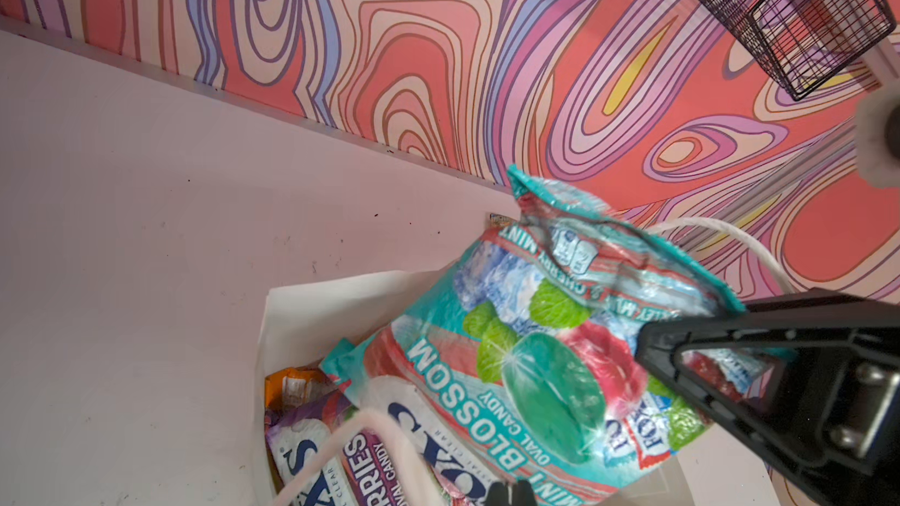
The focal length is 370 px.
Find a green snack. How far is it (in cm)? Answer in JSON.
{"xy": [552, 387], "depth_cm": 15.1}
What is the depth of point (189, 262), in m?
0.358
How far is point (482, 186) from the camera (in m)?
0.645
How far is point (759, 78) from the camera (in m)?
0.607
